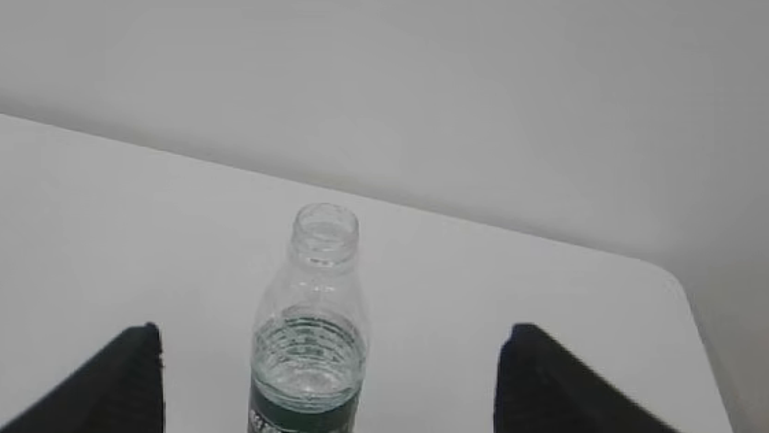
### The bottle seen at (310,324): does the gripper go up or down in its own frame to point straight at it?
It's down.

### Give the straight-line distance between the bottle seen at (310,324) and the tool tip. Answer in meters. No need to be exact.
Around 0.20 m, I'd say.

